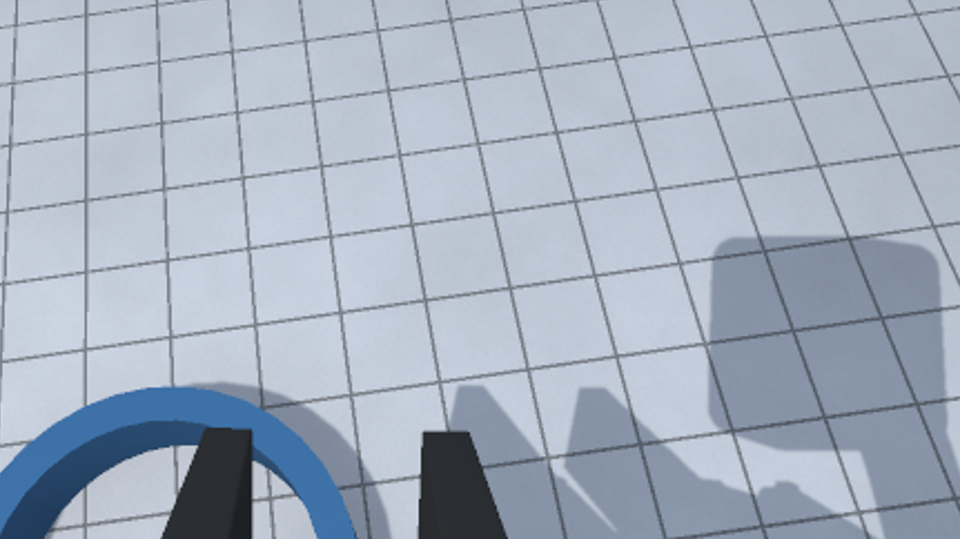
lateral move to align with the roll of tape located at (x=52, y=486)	left 7.0cm
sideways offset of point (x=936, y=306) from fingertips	right 15.7cm
